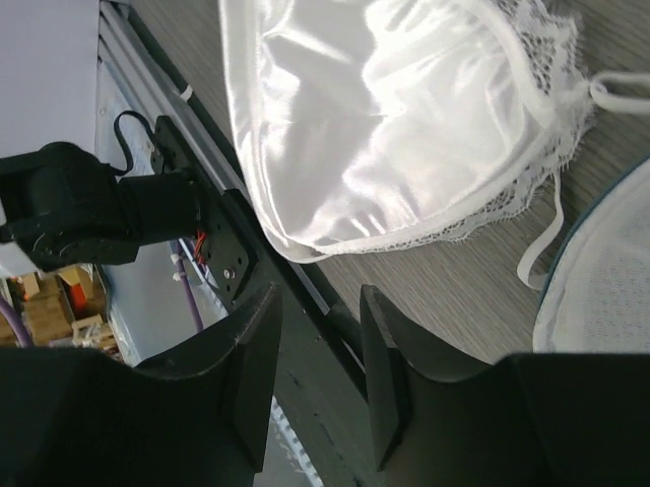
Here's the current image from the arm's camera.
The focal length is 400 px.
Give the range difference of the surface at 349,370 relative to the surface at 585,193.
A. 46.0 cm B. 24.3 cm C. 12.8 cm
C.
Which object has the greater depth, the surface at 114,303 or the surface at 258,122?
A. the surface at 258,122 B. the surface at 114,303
B.
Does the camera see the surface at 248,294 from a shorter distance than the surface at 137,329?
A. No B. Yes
B.
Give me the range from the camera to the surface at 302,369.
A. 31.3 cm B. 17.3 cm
A.
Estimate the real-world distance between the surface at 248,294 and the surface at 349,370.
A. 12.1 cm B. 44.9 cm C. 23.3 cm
A.
